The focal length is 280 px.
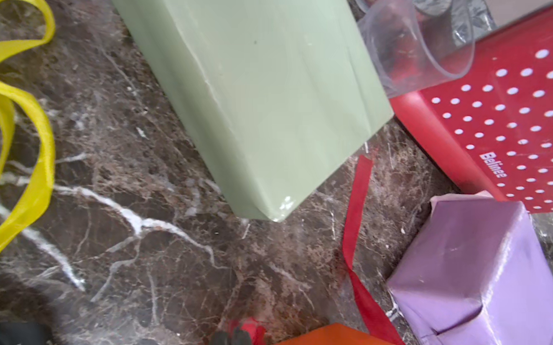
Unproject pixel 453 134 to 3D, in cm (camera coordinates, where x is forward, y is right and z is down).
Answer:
(32.7, 17.6, -3.5)

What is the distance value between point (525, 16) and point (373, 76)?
0.417ft

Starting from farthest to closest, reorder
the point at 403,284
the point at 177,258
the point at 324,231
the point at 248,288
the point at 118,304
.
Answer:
the point at 403,284, the point at 324,231, the point at 248,288, the point at 177,258, the point at 118,304

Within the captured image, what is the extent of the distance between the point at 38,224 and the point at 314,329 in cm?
22.1

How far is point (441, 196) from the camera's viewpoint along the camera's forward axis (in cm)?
36.7

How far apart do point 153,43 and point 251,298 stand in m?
0.179

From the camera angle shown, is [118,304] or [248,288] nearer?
[118,304]

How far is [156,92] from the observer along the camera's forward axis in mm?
188

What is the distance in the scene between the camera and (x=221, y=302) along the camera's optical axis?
19.6cm

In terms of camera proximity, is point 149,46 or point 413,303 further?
point 413,303

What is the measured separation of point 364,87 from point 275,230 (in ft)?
0.391

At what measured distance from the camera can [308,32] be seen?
0.615ft

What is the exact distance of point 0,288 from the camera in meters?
0.123

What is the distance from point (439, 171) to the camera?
0.391 metres

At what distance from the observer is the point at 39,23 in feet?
0.491

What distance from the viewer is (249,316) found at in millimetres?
209

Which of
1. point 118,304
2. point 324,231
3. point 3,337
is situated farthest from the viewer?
point 324,231

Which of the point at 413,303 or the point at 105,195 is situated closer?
the point at 105,195

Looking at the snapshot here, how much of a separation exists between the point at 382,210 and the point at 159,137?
239 mm

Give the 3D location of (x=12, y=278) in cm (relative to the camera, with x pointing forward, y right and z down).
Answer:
(12.6, -14.2, 5.3)

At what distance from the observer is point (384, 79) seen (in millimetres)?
257

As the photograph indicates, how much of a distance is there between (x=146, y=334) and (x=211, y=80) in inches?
5.96

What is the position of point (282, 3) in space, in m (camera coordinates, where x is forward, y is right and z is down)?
(0.178, 0.002, -0.095)
